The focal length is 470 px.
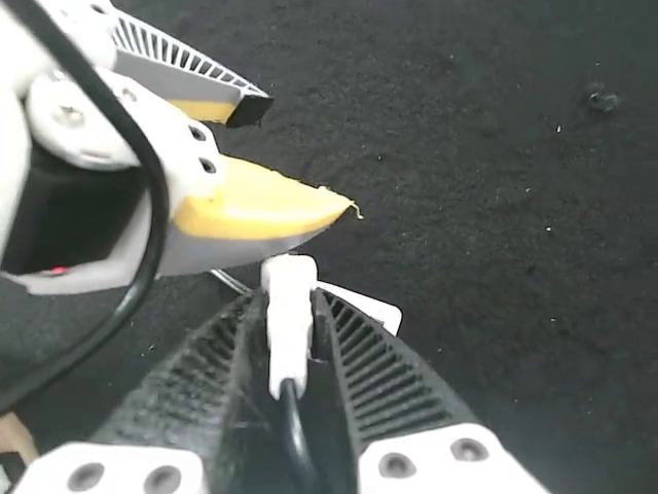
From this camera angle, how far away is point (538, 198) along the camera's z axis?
23.3 centimetres

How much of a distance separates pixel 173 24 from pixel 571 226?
0.241 m

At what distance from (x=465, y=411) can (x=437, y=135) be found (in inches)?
7.36

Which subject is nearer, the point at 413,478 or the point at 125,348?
the point at 413,478

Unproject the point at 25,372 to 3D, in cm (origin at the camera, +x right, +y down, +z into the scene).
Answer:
(-12.2, 5.4, 19.1)

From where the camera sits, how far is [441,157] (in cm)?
24.1

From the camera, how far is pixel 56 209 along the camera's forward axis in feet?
0.264

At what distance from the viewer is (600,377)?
19.7cm

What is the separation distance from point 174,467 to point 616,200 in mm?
241

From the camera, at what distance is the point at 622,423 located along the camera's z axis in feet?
0.623

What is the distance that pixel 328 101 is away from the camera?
0.252m

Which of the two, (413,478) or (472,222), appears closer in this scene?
(413,478)

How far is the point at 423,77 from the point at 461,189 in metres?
0.073

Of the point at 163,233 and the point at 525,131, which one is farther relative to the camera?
the point at 525,131

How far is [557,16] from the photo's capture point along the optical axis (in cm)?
28.8

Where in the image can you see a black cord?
[293, 426]

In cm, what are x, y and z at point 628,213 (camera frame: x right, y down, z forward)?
(15.1, -1.3, 23.1)

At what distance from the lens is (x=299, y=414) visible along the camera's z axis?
10.7 cm
